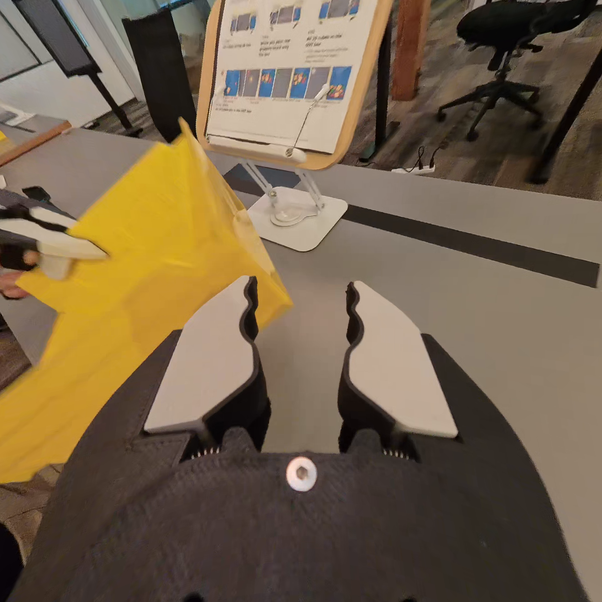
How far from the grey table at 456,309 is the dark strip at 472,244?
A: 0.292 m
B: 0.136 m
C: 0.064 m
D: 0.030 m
B: 0.136 m
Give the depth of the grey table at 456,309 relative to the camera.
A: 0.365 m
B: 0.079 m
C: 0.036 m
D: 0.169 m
A: 0.365 m
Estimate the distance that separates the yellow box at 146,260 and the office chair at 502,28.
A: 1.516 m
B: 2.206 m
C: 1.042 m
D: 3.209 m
B: 2.206 m
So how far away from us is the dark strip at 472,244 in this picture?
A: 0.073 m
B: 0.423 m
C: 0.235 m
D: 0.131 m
B: 0.423 m
